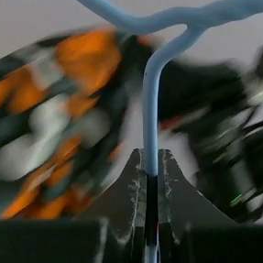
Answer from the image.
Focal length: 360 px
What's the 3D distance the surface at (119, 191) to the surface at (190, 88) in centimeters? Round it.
~26 cm.
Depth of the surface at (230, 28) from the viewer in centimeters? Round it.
~72 cm.
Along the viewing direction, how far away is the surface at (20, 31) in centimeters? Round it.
~82 cm.
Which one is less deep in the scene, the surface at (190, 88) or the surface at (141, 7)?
The surface at (190, 88).
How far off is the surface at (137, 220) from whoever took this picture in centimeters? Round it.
~8 cm.
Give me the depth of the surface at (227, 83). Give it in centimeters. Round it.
~34 cm.
